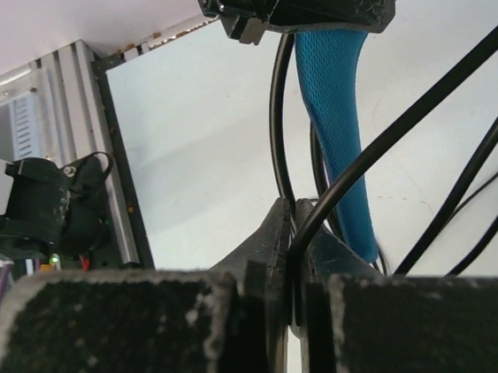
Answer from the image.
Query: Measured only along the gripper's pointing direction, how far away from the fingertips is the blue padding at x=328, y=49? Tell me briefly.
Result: 57 mm ahead.
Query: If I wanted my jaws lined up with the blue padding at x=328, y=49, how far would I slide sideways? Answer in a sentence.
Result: It's 15 mm to the right.
